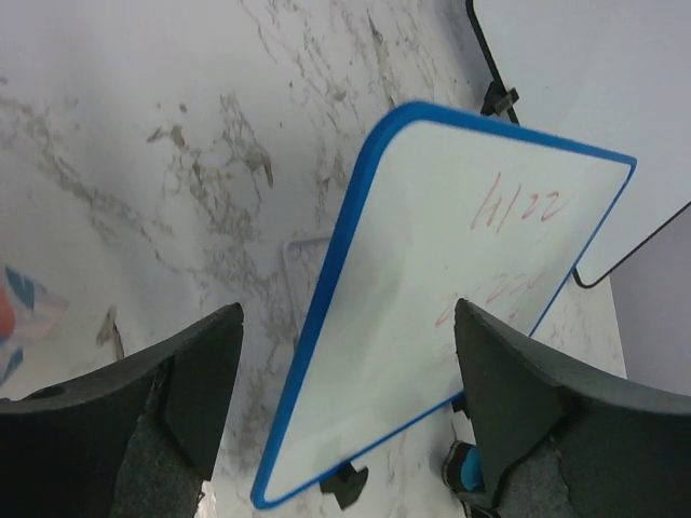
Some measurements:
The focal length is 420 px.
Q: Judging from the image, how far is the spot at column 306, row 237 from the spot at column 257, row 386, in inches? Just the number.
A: 4.0
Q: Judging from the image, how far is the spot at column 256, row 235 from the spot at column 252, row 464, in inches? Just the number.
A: 5.3
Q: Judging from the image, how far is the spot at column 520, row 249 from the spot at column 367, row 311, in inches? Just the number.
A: 5.1
